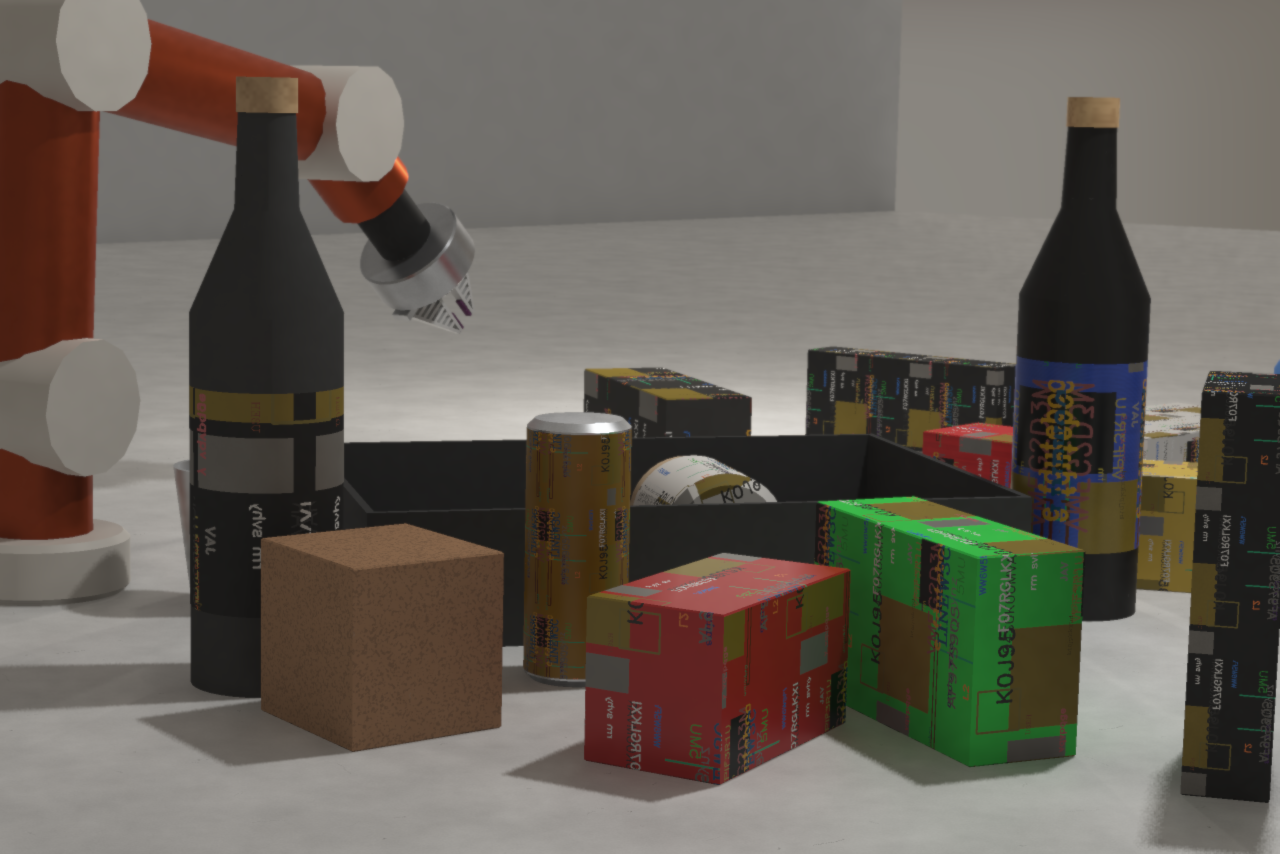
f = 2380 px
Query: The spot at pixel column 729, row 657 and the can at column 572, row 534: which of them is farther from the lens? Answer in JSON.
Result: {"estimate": "can at column 572, row 534"}
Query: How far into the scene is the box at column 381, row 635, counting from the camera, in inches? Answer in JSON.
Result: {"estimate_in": 42.3}
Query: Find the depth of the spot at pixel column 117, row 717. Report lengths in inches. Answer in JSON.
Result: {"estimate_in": 44.3}
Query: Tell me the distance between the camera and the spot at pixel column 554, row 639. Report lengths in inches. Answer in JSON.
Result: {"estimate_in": 47.0}
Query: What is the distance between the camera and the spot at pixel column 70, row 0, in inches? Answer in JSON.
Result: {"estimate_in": 52.3}
